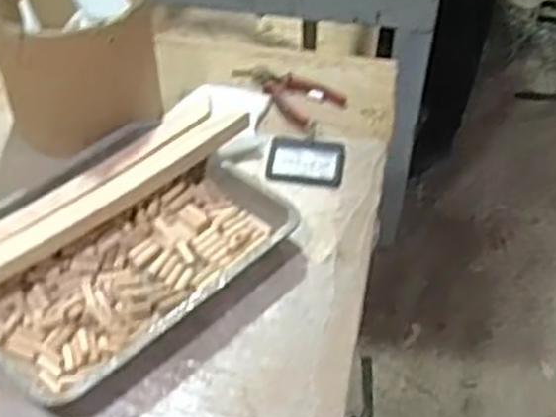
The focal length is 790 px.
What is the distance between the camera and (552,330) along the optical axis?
6.098 ft

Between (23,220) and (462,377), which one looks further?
(462,377)

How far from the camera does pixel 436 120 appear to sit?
2120mm

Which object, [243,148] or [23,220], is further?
[243,148]

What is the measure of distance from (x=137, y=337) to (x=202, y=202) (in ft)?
0.769

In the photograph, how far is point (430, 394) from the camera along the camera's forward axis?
1.705 meters

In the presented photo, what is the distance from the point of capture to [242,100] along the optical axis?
3.756 feet

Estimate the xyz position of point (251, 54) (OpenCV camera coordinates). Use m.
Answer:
(-0.042, -0.239, 1.266)

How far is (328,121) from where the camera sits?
1159mm

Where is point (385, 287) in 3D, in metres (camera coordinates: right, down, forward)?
(0.258, 0.191, 1.896)

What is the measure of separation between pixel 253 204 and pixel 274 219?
34 mm

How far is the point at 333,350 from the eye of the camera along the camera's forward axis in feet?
2.885

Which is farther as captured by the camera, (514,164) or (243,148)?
(514,164)

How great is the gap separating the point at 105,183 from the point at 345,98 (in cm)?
40.6

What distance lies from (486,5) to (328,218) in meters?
1.101

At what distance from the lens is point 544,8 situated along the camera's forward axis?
2746 millimetres

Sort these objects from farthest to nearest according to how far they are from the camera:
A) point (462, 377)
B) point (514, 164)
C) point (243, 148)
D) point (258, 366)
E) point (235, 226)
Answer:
point (514, 164) > point (462, 377) > point (243, 148) > point (235, 226) > point (258, 366)

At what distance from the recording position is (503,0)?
2.720m

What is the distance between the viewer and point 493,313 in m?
1.897

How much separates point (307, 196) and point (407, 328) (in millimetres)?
899

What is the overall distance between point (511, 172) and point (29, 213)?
1.609 metres

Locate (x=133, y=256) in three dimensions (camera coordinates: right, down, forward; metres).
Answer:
(-0.175, 0.059, 0.947)

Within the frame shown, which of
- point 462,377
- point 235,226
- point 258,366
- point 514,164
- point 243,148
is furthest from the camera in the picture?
point 514,164
